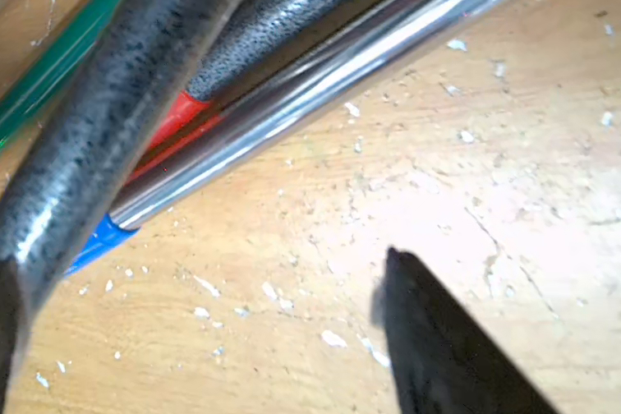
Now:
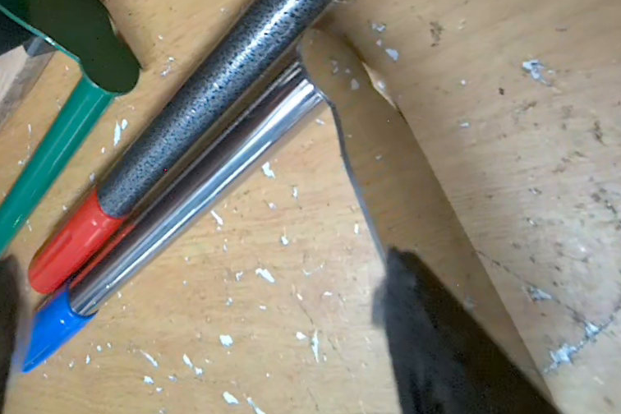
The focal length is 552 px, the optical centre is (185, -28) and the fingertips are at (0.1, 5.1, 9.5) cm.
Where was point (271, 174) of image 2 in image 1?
[460, 46]
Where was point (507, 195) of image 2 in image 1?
out of view
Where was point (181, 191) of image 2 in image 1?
[313, 68]
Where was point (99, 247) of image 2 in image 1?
[163, 145]
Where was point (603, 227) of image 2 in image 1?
out of view
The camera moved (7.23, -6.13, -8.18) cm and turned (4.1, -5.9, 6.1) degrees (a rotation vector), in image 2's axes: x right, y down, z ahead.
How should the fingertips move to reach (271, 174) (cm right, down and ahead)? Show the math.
In image 1: (460, 46)
Lens distortion: small
Corrected for the turn = (460, 46) rotated by (-4.1, 5.9, -6.1) degrees = (548, 57)
Parallax in x = 548 - 271 = 277 px
Pixels from centre = 548 - 185 = 363 px
Depth = (focal length * move right - pixels from centre * move ahead) / parallax = (552 * 7.23 - 363 * (-8.18)) / 277 = (3990.96 - (-2969.34)) / 277 = 6960.3 / 277 = 25.1 cm
Right of the camera: about 3.9 cm
Down from the camera: about 8.6 cm
From the fingertips = (right, down, depth) - fingertips = (3.9, 8.6, 25.1) - (0.1, 5.1, 9.5) = (3.8, 3.5, 15.6) cm
Between the fingers? no
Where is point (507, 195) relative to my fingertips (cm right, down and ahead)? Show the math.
In image 1: out of view, so can't triangulate
Depth by eye: about 18.6 cm
Right of the camera: about 10.8 cm
Down from the camera: about 7.0 cm
From the fingertips = (right, down, depth) - fingertips = (10.8, 7.0, 18.6) - (0.1, 5.1, 9.5) = (10.7, 1.9, 9.1) cm
Between the fingers? no
